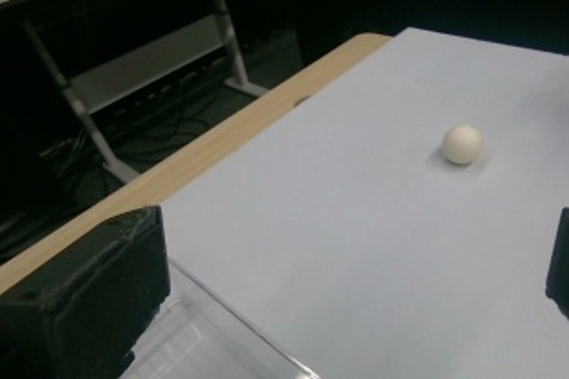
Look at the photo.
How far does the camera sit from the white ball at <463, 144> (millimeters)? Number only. 388
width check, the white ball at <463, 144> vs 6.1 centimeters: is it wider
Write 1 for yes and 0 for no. 0
